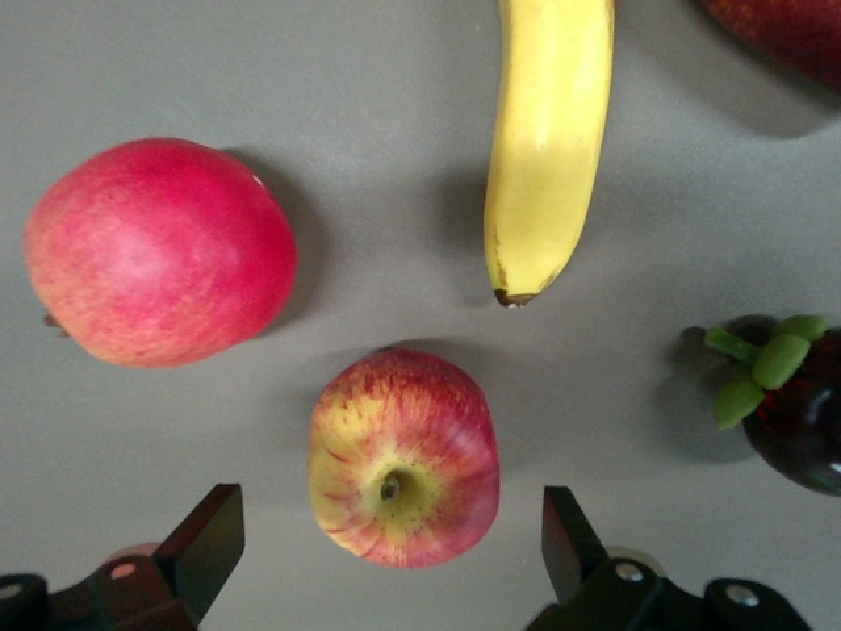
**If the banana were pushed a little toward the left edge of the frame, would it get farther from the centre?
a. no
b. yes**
a.

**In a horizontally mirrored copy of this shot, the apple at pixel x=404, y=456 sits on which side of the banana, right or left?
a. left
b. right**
b.

